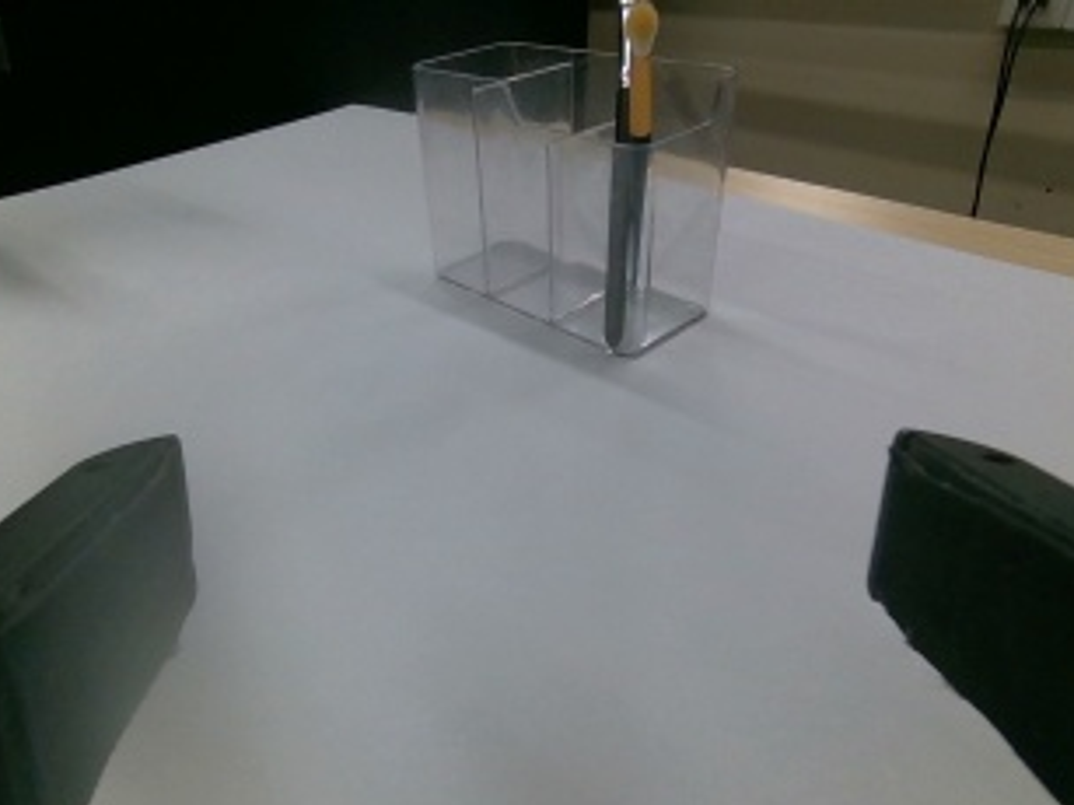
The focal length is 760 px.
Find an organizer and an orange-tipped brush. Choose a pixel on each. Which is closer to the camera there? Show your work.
Organizer: pixel (575, 187), depth ≈ 28.4 cm
Orange-tipped brush: pixel (634, 68), depth ≈ 22.9 cm
Compare the depths: 22.9 < 28.4
Closer to the camera: orange-tipped brush
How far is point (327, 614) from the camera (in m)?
0.210
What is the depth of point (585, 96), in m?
0.330
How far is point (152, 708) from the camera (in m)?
0.189
